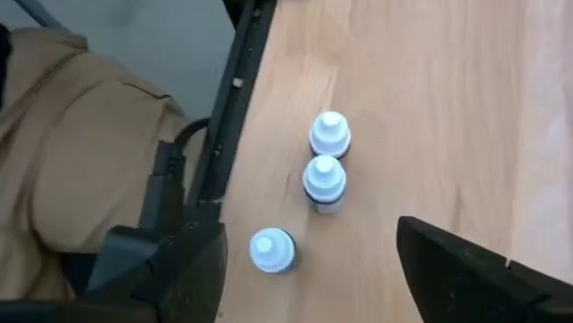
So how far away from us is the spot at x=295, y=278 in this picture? 16.6 cm
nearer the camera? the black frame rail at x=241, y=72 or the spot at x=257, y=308 The spot at x=257, y=308
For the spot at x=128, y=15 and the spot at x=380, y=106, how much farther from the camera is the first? 105.9 cm
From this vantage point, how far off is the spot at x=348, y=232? 17.0 cm
